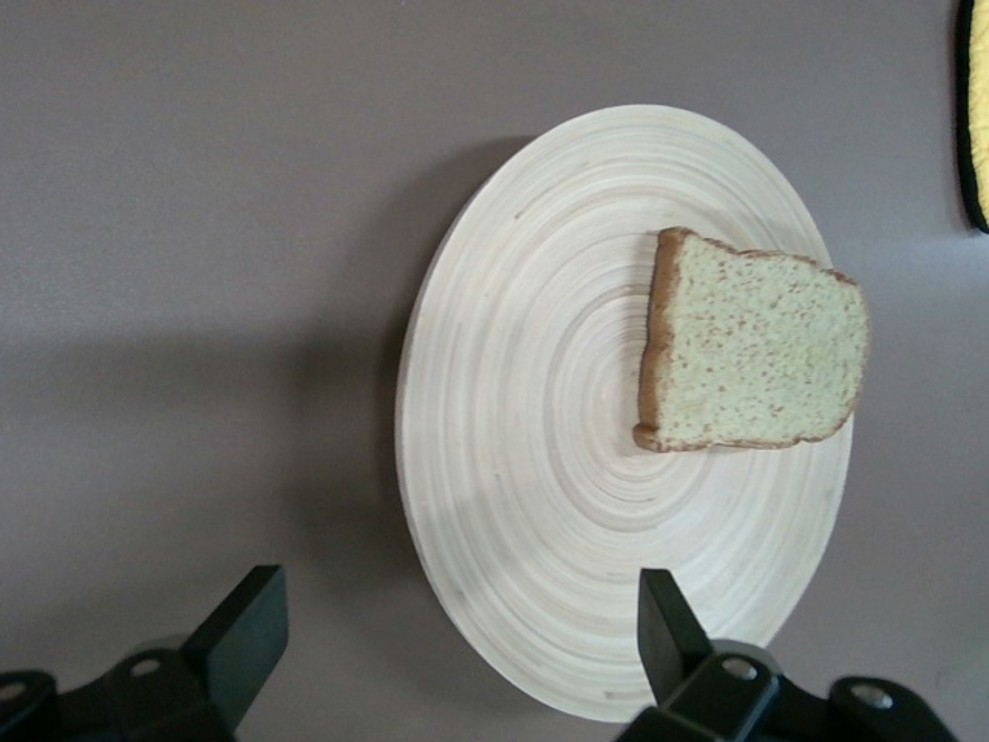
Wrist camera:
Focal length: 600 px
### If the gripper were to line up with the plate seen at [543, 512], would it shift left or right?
It's right for the plate seen at [543, 512].

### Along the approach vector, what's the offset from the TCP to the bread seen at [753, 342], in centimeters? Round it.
17 cm more.

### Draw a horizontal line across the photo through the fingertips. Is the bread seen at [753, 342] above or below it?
In the photo, the bread seen at [753, 342] is above the fingertips.

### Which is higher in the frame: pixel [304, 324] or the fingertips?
Pixel [304, 324] is higher in the frame.

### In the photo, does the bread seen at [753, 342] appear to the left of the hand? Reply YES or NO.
NO

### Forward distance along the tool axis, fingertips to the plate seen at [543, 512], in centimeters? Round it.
13 cm or so.

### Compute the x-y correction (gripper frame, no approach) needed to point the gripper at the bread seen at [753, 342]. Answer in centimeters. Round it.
Shift 15 cm to the right and 7 cm up.

